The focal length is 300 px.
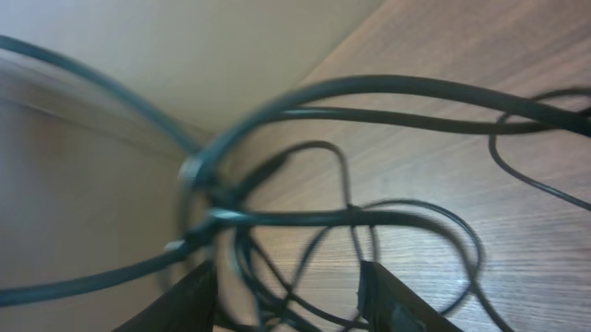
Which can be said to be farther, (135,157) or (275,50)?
(135,157)

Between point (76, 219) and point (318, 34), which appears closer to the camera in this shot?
point (318, 34)

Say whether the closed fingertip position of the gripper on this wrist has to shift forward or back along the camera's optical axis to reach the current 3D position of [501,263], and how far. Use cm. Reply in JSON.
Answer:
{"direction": "forward", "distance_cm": 10.7}

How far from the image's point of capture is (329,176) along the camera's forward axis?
16.71 inches

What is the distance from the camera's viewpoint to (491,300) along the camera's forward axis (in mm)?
200

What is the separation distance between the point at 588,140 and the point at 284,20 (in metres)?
0.44

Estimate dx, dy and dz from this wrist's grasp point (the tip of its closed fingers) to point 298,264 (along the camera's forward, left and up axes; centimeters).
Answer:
(32.7, -0.9, -10.5)

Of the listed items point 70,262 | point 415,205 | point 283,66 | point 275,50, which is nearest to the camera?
point 415,205

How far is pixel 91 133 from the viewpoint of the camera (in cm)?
75.1

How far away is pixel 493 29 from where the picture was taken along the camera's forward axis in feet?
0.87

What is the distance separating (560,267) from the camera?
17.5cm

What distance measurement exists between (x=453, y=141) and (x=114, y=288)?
2.443 ft

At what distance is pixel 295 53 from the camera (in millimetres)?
575

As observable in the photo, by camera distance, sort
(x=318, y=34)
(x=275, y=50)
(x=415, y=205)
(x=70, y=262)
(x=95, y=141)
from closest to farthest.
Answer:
(x=415, y=205)
(x=318, y=34)
(x=275, y=50)
(x=70, y=262)
(x=95, y=141)

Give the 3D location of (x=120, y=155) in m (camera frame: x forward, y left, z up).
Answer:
(0.767, 0.443, 0.025)

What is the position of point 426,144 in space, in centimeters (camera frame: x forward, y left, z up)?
(29.2, -13.1, 2.0)

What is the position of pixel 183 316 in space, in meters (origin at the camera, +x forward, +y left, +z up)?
(0.065, 0.024, -0.033)

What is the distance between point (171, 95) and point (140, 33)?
0.630ft

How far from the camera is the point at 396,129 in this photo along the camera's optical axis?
33.5cm

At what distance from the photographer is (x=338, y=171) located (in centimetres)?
40.9

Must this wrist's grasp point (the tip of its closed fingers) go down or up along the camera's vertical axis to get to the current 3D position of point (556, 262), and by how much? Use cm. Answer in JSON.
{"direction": "down", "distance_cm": 2.3}

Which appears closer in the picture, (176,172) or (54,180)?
(54,180)

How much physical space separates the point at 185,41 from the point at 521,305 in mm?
621

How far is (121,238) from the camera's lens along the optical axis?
0.71m

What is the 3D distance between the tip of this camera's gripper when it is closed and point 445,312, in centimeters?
18.9

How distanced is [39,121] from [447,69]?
861mm

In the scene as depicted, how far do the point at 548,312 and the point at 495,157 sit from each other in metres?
0.11
